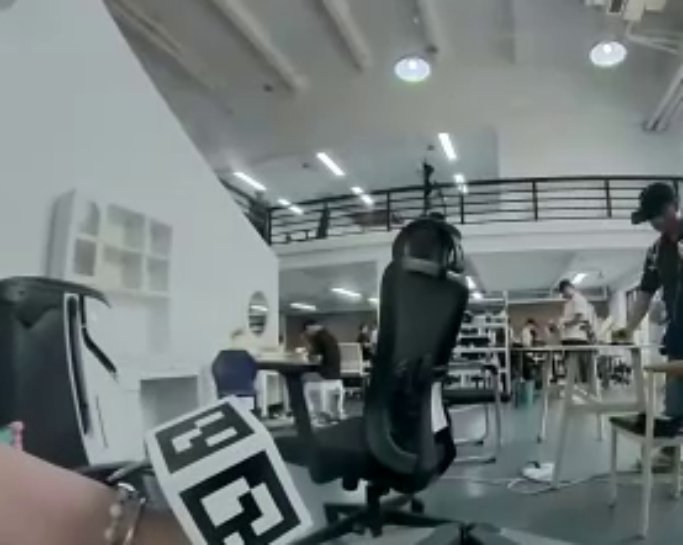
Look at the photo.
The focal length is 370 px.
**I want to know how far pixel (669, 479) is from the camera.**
1.24 metres

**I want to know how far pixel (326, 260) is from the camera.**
7.11 metres

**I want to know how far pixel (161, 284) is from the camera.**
3.41 metres

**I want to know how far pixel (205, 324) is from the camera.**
3.86 metres

